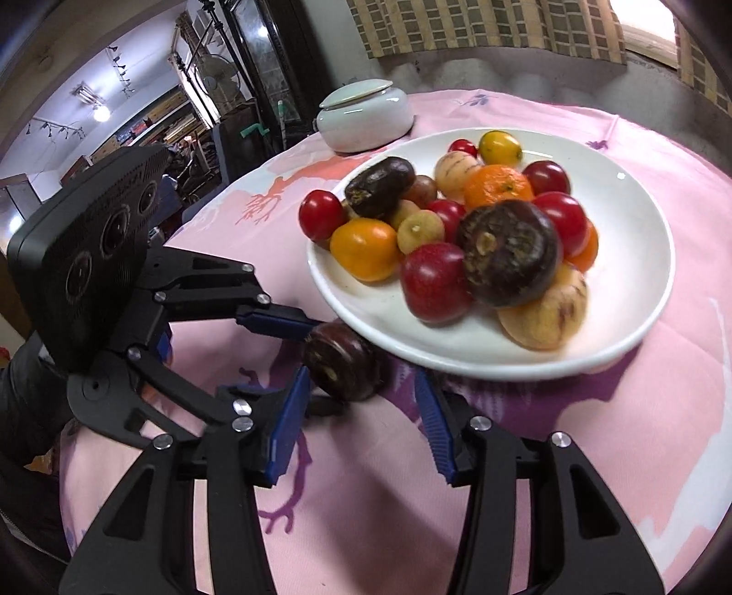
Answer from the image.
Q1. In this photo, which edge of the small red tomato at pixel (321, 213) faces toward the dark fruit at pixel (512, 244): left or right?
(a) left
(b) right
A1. b

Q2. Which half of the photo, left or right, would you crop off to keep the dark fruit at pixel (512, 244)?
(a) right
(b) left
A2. b

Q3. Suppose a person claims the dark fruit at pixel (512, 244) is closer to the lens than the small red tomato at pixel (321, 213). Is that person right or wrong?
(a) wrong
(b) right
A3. b

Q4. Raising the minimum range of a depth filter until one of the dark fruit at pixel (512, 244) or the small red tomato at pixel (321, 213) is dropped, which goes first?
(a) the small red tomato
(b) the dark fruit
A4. b

